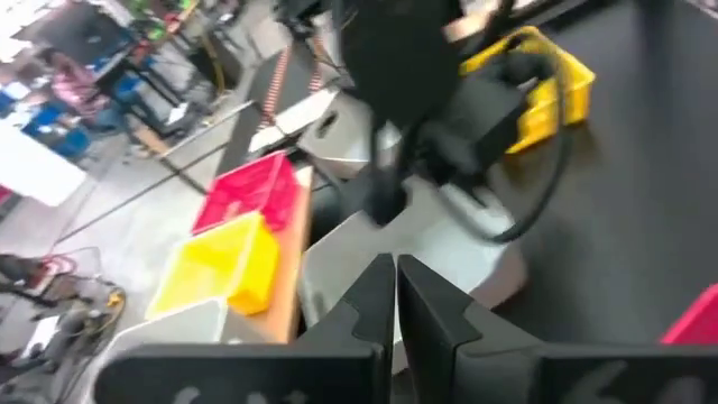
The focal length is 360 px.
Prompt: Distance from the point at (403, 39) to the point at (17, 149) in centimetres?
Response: 567 centimeters

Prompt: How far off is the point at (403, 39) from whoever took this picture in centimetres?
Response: 18 centimeters

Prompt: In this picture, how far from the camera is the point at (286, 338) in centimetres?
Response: 40 centimeters

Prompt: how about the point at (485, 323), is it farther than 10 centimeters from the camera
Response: nope

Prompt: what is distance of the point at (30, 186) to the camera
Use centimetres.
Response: 428 centimeters

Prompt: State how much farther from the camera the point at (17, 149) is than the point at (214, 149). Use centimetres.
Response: 82 centimeters

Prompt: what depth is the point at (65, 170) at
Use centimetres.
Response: 445 centimeters

